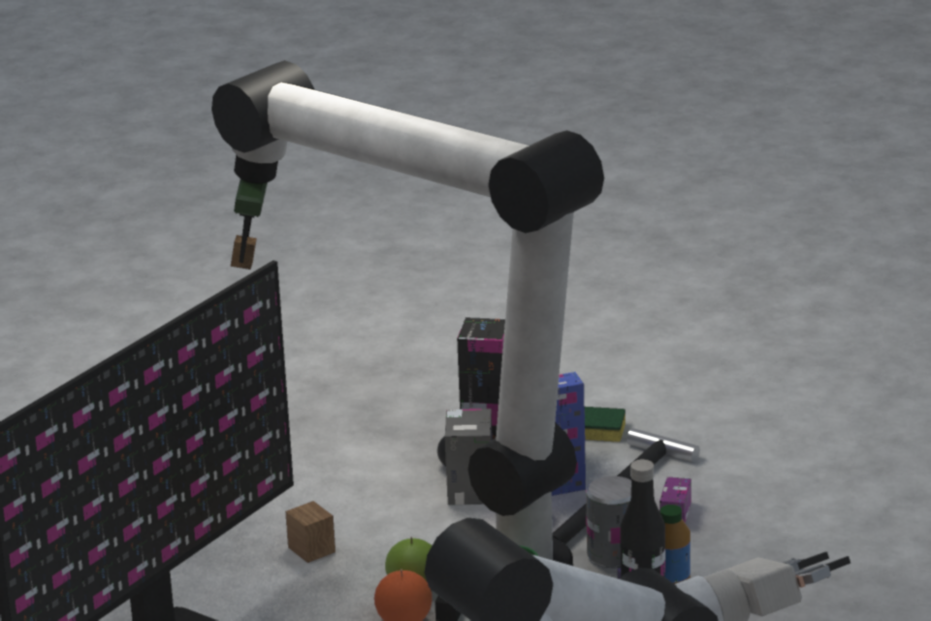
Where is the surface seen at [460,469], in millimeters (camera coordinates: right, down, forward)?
(-8, 230, 3975)

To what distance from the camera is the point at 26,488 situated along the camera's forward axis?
10.912 ft

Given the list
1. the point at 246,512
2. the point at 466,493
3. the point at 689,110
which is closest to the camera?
the point at 246,512

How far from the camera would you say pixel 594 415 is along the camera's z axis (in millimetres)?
4172

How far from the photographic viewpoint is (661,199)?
493.6 centimetres

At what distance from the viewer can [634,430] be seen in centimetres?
412.9

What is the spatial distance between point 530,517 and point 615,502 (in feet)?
0.426

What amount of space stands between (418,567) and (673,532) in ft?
1.155

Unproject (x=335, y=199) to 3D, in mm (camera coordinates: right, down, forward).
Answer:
(-237, -202, 4985)

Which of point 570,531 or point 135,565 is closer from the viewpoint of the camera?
point 135,565

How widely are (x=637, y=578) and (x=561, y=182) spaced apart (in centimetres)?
50.8

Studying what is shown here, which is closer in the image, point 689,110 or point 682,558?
point 682,558

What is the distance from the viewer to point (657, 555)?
3.661 metres

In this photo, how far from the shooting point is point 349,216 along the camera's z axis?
4.915 metres

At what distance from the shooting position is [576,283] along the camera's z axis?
4.641 meters

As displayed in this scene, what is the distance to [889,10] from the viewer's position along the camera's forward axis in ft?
18.860

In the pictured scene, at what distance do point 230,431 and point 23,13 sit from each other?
249.3 cm
